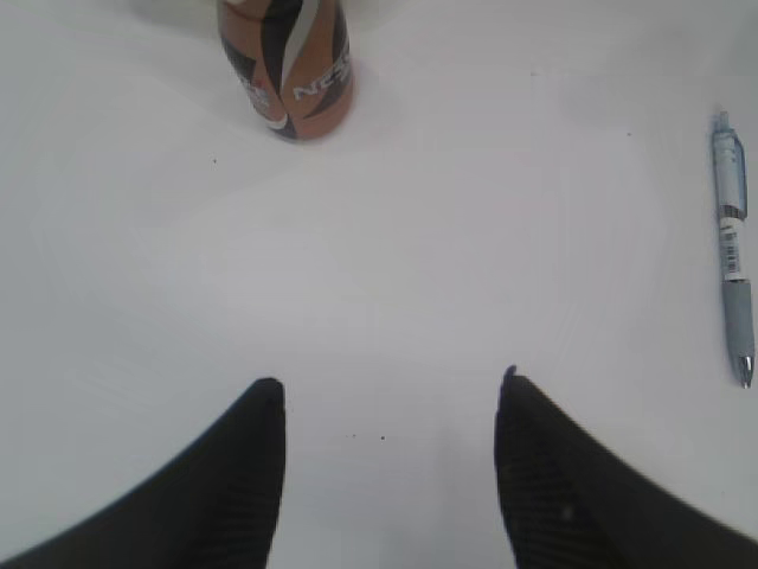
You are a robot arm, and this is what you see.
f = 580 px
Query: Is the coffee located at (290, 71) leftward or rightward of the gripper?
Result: Left for the coffee located at (290, 71).
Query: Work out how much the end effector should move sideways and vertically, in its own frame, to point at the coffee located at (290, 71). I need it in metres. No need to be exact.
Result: It's 0.04m left and 0.06m up in the gripper's frame.
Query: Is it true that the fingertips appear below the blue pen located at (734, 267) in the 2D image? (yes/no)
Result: Yes.
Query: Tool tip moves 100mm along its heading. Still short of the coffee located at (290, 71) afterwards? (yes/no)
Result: Yes.
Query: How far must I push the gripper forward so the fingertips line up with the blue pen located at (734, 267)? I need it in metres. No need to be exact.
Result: It's 0.19m.
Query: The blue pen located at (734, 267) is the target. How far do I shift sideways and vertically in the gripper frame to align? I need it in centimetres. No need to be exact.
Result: You'd move 18cm right and 4cm down.
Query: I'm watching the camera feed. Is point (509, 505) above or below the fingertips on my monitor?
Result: Point (509, 505) appears below the fingertips in the shot.
